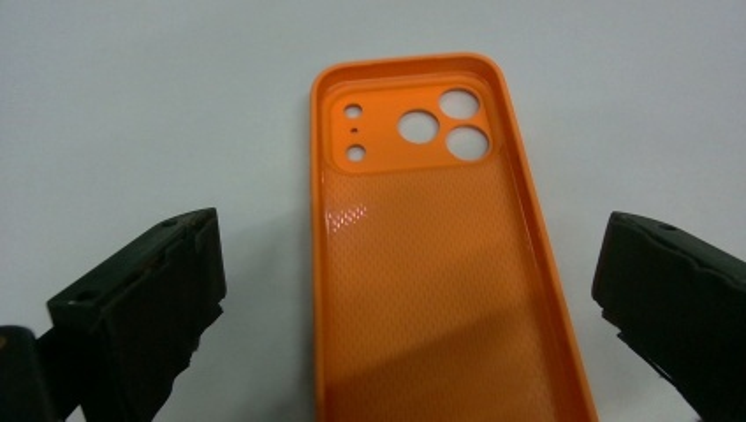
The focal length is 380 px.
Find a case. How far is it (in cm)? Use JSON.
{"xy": [431, 245], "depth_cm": 13.2}
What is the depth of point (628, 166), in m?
0.143
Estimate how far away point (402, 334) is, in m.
0.121
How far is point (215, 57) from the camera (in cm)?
17.8
